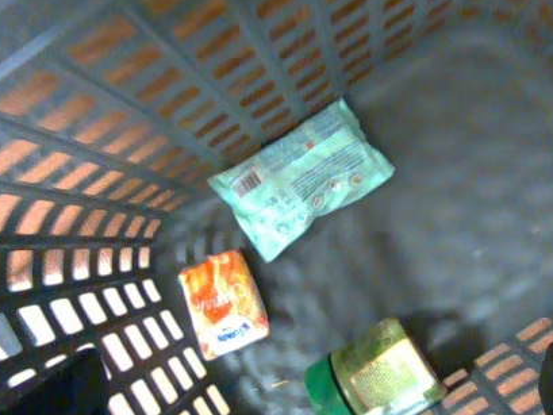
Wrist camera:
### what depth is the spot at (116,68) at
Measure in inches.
Roughly 7.9 inches

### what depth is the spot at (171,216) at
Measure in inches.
Roughly 14.7 inches

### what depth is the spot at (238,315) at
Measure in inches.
Roughly 13.7 inches

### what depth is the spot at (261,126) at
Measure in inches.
Roughly 12.6 inches

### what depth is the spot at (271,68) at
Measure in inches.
Roughly 10.3 inches

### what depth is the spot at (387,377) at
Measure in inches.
Roughly 11.2 inches

